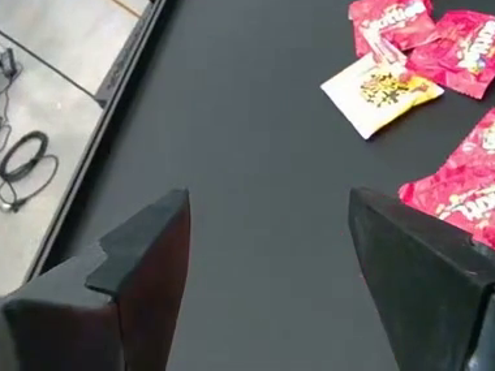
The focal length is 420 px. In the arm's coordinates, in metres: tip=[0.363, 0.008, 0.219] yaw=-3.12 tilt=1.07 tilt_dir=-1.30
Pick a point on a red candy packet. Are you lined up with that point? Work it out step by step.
Red candy packet: pixel (464, 59)
Where the gripper would land if lowered straight down: (391, 365)
Offset right in the picture ~ 0.112 m
Offset up in the picture ~ 0.218 m
Picture right, in the arm's axes = (cos(yaw), sin(yaw)) = (cos(-3.12), sin(-3.12)) = (-1.000, -0.022)
Picture up, in the arm's axes = (-sin(yaw), cos(yaw)) = (0.022, -1.000)
Move = offset right * picture right + offset up * picture up = 0.112 * (-1.000, -0.022) + 0.218 * (0.022, -1.000) = (-0.107, -0.220) m
New position = tip + move = (0.363, 0.008) + (-0.107, -0.220) = (0.256, -0.212) m
Length of the move = sqrt((-0.107)**2 + (-0.220)**2) = 0.245 m
Lined up (within 0.02 m)? 0.245 >= 0.02, so no
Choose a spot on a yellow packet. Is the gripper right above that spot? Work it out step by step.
Yellow packet: pixel (374, 91)
Where the gripper would land if lowered straight down: (391, 365)
Offset right in the picture ~ 0.036 m (measured parallel to the ground, though from here the point appears left of the landing spot)
Offset up in the picture ~ 0.212 m
Picture right, in the arm's axes = (cos(yaw), sin(yaw)) = (cos(-3.12), sin(-3.12)) = (-1.000, -0.022)
Picture up, in the arm's axes = (-sin(yaw), cos(yaw)) = (0.022, -1.000)
Move = offset right * picture right + offset up * picture up = 0.036 * (-1.000, -0.022) + 0.212 * (0.022, -1.000) = (-0.031, -0.213) m
New position = tip + move = (0.363, 0.008) + (-0.031, -0.213) = (0.332, -0.205) m
Length of the move = sqrt((-0.031)**2 + (-0.213)**2) = 0.215 m
Lined up (within 0.02 m)? 0.215 >= 0.02, so no
